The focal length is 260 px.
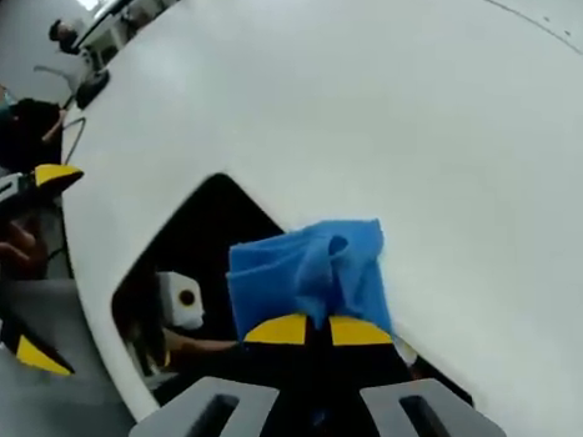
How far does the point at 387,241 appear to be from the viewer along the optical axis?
0.141 metres

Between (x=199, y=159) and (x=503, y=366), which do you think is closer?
(x=503, y=366)

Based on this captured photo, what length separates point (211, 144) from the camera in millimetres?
205

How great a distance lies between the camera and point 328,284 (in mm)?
113

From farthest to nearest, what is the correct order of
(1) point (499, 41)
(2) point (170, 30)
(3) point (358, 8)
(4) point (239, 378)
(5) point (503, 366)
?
(2) point (170, 30), (3) point (358, 8), (1) point (499, 41), (5) point (503, 366), (4) point (239, 378)

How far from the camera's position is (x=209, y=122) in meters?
0.215

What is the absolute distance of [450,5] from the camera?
184 mm

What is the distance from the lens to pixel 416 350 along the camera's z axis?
0.116 metres

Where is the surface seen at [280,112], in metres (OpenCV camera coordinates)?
(-0.009, -0.082, 0.194)

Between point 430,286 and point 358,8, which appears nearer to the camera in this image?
point 430,286

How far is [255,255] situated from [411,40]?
0.736 feet

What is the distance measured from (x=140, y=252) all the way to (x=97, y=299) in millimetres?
81

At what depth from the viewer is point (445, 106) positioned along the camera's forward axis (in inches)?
6.02

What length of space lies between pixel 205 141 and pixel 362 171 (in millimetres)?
133

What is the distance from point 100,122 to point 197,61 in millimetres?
191

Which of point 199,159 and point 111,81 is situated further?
point 111,81

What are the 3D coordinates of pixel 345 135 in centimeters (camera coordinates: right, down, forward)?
(3.6, -5.6, 17.0)

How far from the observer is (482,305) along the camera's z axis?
4.40 inches

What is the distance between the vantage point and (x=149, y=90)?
0.924 ft

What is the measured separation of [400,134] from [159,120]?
23.8 centimetres

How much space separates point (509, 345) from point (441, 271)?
0.218 feet

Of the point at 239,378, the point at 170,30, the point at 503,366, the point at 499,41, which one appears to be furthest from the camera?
the point at 170,30

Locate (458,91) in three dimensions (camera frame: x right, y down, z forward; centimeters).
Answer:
(12.6, -9.4, 15.3)
